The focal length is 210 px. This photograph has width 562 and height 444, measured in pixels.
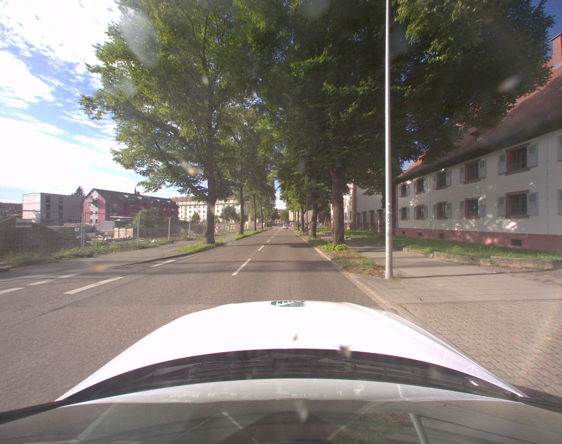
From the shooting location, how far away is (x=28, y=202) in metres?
78.8

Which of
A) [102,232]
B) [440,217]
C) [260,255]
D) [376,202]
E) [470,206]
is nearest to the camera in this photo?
[260,255]

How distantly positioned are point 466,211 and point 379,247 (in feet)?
34.2

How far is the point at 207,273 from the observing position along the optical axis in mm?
6720

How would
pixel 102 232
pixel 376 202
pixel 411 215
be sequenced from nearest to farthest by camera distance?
pixel 411 215, pixel 376 202, pixel 102 232

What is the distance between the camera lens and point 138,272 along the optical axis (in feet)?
23.6

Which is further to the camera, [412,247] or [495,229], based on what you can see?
[495,229]

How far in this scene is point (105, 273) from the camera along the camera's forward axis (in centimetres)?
687

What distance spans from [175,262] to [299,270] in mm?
5545

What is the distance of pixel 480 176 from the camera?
16.2m

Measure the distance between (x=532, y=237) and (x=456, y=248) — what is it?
784cm

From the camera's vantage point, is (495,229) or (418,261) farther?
(495,229)

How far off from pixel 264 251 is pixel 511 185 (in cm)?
1691

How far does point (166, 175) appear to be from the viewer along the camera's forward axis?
1472 centimetres

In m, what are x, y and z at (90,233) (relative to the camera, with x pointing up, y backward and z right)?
(-4.03, -67.02, -61.92)

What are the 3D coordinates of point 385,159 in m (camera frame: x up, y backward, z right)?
(1.68, -5.84, 2.79)

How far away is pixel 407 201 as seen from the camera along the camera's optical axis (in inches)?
1023

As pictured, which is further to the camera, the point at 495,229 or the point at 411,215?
the point at 411,215

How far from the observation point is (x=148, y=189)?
53.5 ft

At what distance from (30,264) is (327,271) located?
10754 millimetres

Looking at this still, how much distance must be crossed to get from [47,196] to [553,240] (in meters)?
123

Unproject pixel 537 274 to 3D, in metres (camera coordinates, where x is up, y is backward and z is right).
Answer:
(-1.40, -5.56, 6.69)

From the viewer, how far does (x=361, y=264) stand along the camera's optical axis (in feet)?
24.3
